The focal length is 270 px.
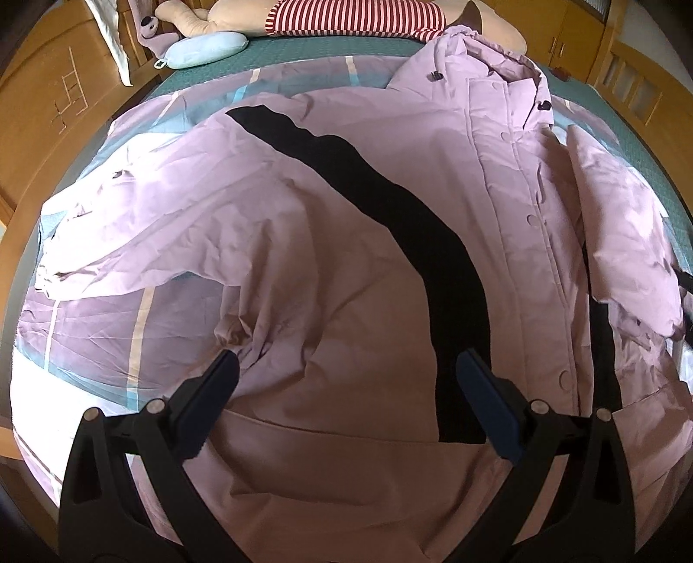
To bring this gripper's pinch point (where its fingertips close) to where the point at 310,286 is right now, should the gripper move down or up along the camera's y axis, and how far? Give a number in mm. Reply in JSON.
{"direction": "up", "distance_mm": 28}

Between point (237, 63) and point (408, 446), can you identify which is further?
point (237, 63)

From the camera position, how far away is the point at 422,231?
20.0cm

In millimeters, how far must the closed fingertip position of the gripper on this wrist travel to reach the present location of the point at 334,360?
17

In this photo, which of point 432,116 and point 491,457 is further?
point 432,116

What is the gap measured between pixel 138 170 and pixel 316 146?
247 millimetres

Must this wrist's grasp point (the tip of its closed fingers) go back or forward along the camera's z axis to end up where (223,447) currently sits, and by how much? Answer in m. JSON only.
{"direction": "back", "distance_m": 0.027}

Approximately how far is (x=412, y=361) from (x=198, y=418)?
0.12m

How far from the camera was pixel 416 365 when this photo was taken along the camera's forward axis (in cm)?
14.6

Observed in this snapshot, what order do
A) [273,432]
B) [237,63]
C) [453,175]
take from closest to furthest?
[273,432] → [453,175] → [237,63]

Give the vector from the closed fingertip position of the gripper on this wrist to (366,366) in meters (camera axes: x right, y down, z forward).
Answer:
(0.011, 0.015, 0.011)

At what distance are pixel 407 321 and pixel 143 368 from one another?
218 mm

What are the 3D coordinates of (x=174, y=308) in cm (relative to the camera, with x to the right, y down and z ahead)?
(-14.9, 2.8, 19.4)

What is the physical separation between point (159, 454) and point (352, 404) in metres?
0.10

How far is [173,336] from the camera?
0.598ft

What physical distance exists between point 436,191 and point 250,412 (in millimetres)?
220

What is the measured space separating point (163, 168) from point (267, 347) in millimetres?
260

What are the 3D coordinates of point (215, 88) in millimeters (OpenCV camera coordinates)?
(-272, -388, 400)

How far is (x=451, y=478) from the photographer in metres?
0.10

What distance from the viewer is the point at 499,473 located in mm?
107

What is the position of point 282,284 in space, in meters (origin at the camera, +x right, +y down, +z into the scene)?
(-0.039, 0.005, 0.158)

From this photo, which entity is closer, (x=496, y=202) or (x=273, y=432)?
(x=273, y=432)

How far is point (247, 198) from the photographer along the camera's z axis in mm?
188

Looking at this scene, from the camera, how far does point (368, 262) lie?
0.611ft

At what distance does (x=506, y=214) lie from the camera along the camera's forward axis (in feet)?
0.69

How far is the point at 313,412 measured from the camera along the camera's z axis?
0.12 meters

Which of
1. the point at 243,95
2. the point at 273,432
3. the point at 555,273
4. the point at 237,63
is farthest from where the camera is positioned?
the point at 237,63
